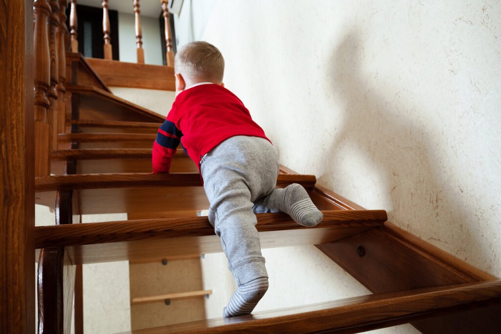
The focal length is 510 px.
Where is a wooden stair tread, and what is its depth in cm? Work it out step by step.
Pixel: (193, 235)
Opposite edges: (35, 243), (383, 223)
Apparent size = √((383 − 35)² + (243 − 223)²) = 349 px
Real size ≈ 75.0 cm
Distance = focal length × real size ÷ apparent size = 510 × 75.0 ÷ 349 = 109.6 cm
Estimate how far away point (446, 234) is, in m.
1.09
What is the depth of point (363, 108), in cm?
137.5
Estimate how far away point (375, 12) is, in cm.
132.0
